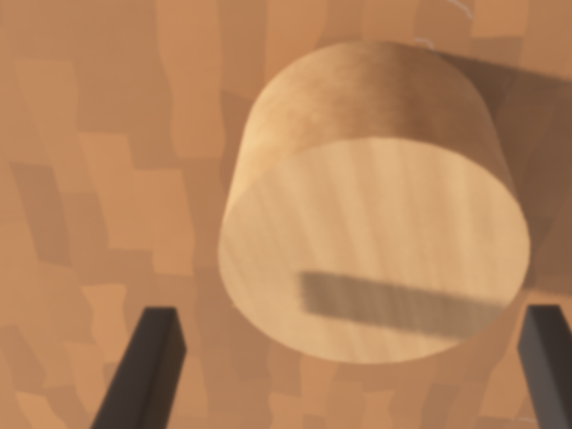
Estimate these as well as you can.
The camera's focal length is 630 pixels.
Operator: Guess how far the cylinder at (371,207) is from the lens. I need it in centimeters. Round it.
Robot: About 12 centimeters
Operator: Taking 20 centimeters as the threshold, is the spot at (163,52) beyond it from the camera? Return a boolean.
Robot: False
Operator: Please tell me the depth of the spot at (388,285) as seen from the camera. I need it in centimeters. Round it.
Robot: About 13 centimeters
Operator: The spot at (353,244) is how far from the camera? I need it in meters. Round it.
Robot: About 0.12 meters
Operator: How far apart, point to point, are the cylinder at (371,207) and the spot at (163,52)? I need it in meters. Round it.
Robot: About 0.06 meters
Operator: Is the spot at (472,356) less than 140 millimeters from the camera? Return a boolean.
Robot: False
